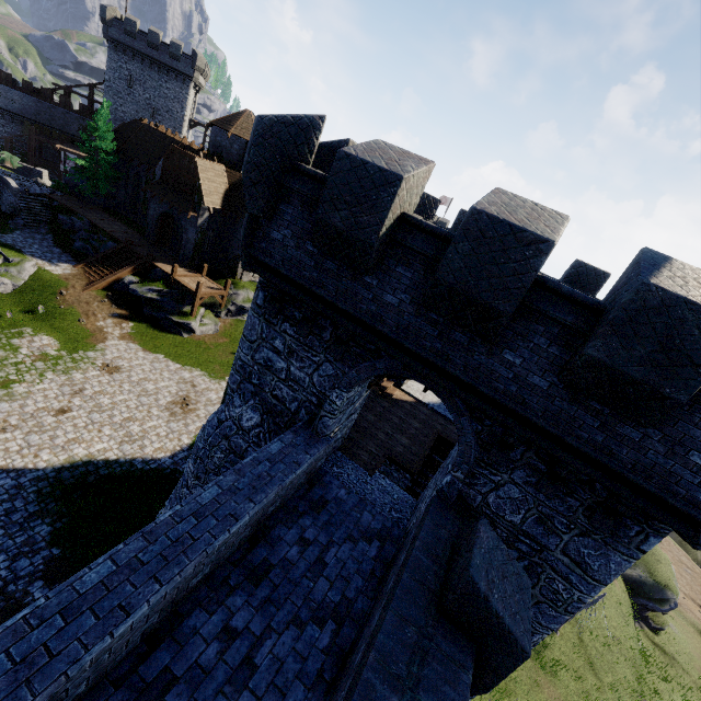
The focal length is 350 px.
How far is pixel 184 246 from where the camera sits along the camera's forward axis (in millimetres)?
31391

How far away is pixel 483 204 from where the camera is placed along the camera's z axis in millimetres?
5516

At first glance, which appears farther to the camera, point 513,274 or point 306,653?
point 306,653

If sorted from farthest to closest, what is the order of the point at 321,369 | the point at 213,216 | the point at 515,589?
the point at 213,216 → the point at 321,369 → the point at 515,589

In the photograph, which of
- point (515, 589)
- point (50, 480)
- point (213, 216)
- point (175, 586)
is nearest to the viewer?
point (175, 586)

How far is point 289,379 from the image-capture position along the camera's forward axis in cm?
902

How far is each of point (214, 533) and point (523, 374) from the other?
5800 millimetres

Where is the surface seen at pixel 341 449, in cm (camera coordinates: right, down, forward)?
(-29, 310, 1098)

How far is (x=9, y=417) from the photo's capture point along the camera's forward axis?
1734cm

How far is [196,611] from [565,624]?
29.3 meters

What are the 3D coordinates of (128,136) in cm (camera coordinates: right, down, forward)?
(-2302, -2222, 3638)

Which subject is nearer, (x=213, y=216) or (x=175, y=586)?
(x=175, y=586)

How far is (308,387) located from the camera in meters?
8.80

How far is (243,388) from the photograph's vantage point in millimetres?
9828

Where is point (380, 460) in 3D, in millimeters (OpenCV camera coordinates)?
(964, 3523, 11219)

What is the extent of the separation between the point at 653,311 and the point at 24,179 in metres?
51.4

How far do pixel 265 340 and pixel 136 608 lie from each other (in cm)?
586

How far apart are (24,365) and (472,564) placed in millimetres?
25945

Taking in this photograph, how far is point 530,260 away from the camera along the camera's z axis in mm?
5191

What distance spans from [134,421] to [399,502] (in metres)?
17.1

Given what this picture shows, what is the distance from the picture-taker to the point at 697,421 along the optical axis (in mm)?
5137

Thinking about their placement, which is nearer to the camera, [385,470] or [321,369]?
[321,369]

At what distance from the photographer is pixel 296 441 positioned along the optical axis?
8266mm
